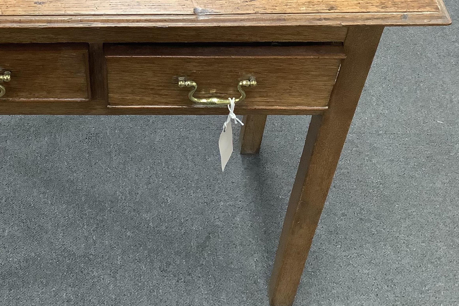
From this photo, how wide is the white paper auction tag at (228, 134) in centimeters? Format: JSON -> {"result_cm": 2}
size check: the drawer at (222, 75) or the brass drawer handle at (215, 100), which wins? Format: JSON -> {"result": "drawer"}
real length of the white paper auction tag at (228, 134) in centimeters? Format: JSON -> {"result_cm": 10}
